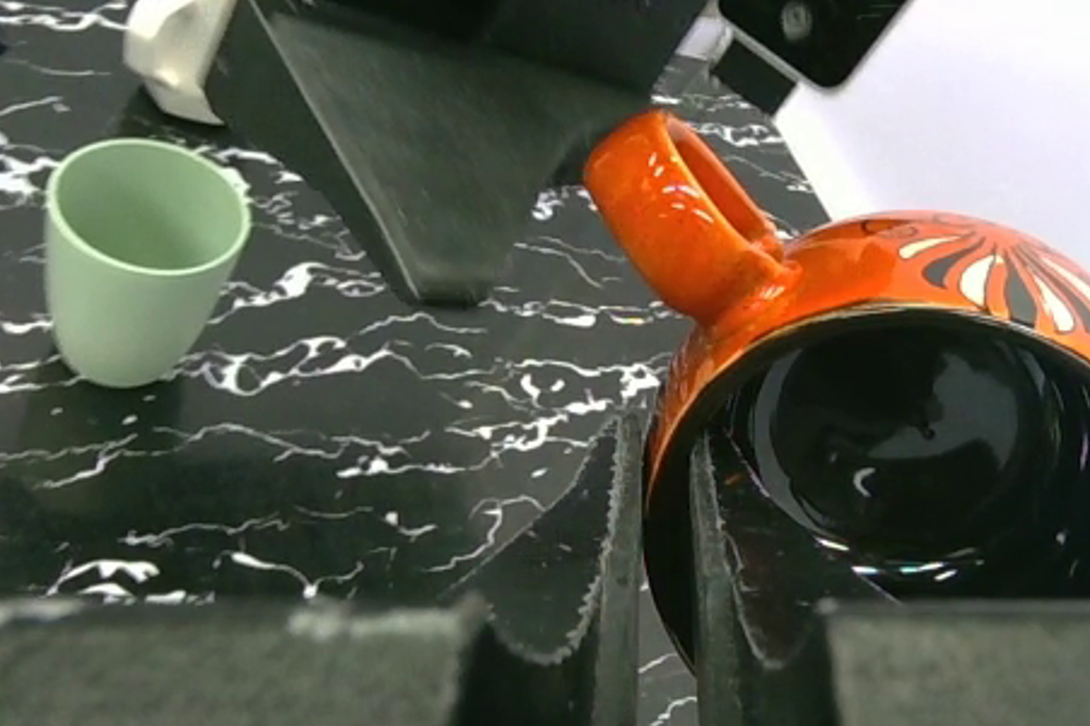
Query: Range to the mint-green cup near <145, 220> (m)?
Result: 0.439 meters
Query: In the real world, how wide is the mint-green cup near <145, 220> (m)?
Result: 0.075 meters
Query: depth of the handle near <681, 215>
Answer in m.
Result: 0.121 meters
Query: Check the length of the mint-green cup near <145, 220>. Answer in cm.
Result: 11.5 centimeters
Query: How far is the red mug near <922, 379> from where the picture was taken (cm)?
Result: 15.6 centimeters
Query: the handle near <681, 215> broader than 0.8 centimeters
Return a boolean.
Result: True
